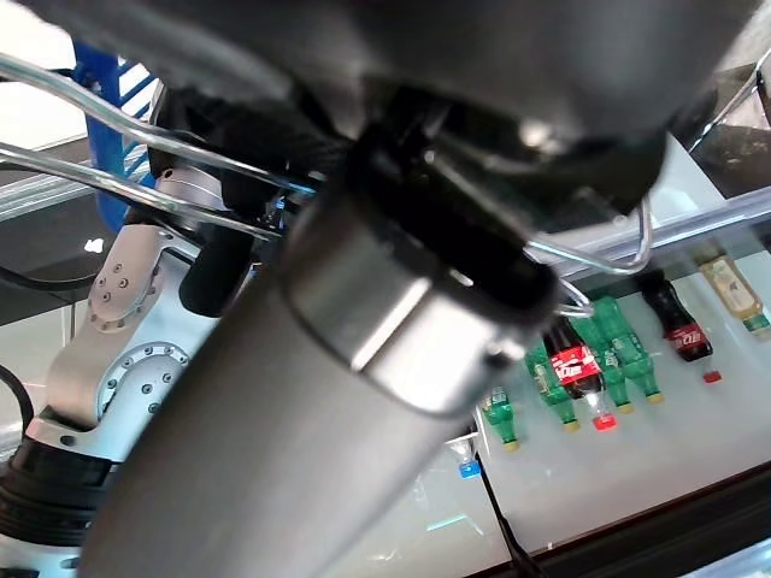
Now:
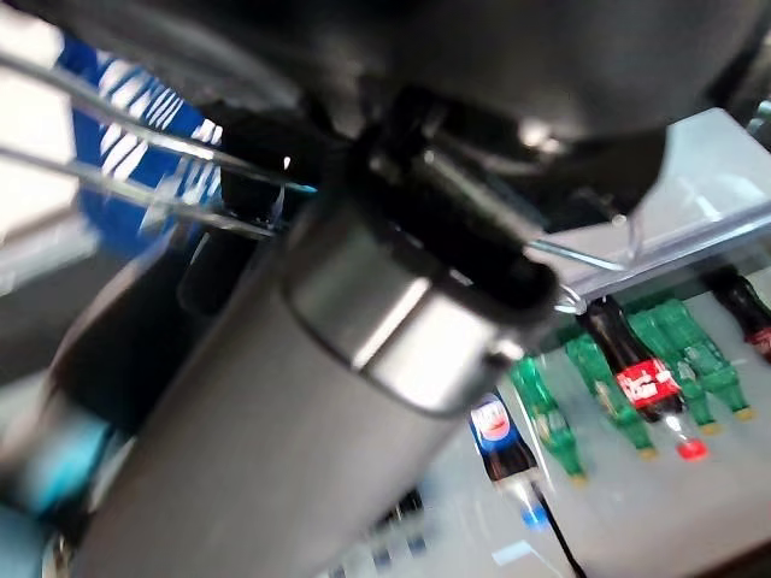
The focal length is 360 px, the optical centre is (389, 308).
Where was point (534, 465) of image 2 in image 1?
[475, 431]
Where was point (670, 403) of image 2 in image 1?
[592, 384]
